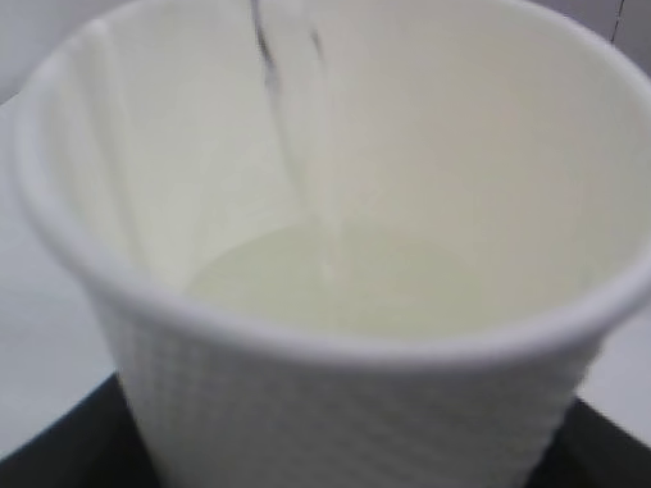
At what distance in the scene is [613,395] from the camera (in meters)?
0.322

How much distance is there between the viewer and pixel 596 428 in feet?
0.265

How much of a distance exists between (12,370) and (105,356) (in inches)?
1.92

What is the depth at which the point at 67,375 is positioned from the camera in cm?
34.0

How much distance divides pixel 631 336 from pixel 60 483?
343mm

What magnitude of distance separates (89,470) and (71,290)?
345 mm

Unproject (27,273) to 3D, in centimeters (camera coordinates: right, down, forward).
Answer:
(-19.1, 1.9, 40.5)

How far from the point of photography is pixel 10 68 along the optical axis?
0.588m

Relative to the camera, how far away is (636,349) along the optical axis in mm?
345

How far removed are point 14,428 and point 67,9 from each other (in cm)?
46.9

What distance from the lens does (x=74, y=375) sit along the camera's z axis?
1.115 ft

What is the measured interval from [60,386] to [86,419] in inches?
10.95

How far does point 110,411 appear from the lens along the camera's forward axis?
85 mm

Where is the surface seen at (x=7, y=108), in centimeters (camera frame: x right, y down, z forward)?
(-29.8, -12.7, 58.7)

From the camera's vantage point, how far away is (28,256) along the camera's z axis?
0.418 meters

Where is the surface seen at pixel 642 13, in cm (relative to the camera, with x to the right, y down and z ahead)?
(71.2, -51.9, 142.3)

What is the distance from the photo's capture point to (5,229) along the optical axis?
1.448 ft
